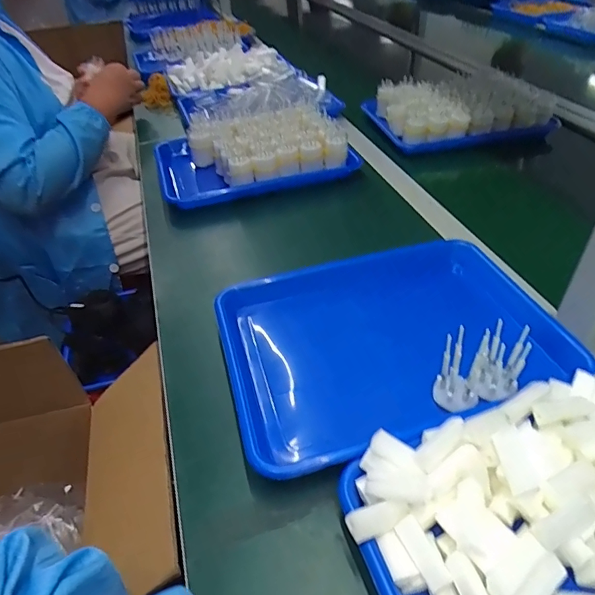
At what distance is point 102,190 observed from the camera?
106.2 centimetres

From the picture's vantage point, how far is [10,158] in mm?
855

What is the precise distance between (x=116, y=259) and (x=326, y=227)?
22.68 inches

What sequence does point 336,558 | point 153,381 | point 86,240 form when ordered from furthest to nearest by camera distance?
point 86,240
point 153,381
point 336,558

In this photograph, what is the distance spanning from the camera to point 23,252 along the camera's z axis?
104.5cm

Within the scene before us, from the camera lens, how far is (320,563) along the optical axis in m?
0.334

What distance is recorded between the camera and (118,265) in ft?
3.572

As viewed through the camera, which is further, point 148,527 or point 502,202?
point 502,202

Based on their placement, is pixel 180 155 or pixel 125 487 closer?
pixel 125 487

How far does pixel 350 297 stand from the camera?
56.7cm

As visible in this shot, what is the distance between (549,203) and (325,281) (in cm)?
66.4

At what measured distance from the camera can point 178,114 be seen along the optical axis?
1.095m

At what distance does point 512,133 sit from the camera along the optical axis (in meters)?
0.860

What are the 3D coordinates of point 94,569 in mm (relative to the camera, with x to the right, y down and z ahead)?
(-137, 183, 308)

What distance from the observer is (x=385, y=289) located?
1.875ft

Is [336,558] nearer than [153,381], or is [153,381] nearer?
[336,558]

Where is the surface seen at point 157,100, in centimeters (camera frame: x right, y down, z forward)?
(-33.6, -47.4, 109.8)

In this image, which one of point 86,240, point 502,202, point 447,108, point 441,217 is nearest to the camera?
point 441,217

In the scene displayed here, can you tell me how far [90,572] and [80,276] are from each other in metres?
0.903

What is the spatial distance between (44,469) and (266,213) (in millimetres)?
561

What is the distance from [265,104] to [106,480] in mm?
720

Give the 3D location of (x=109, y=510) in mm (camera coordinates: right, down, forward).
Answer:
(-290, 329, 704)

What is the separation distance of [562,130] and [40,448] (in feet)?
3.566
